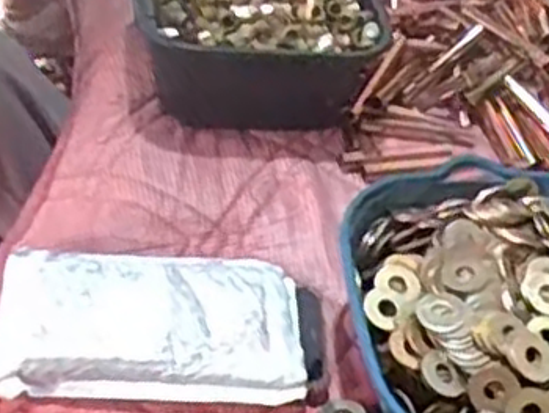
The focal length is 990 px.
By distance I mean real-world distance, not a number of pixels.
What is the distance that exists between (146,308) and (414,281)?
14.6cm

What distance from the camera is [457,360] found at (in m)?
0.493

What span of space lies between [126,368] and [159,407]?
0.088 ft

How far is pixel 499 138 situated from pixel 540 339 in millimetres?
259

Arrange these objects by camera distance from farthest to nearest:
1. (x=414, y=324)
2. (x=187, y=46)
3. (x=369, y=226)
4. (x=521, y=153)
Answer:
(x=521, y=153)
(x=187, y=46)
(x=369, y=226)
(x=414, y=324)

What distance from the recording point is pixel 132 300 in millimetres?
545

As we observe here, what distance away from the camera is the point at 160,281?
563 millimetres

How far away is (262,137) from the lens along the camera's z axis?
2.221 ft

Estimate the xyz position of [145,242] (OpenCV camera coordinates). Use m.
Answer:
(-0.078, 0.022, 0.600)

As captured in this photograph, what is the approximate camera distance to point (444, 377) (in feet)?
1.609

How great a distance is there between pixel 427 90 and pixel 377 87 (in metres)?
0.056

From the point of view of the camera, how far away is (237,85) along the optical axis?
0.641 metres

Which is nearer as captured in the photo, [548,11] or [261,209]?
[261,209]

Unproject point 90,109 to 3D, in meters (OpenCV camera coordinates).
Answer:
(-0.129, -0.068, 0.695)

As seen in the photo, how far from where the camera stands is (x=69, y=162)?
0.677 m

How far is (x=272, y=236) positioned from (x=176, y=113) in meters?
0.114

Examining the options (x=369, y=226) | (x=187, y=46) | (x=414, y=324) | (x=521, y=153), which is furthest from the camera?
(x=521, y=153)

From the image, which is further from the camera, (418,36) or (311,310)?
(418,36)

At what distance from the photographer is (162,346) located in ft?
1.730

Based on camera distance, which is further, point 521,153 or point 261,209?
point 521,153

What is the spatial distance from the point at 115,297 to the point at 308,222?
0.145 meters

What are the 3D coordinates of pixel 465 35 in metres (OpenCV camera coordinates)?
(0.144, -0.129, 0.738)

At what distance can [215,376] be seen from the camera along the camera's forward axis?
53.3 centimetres
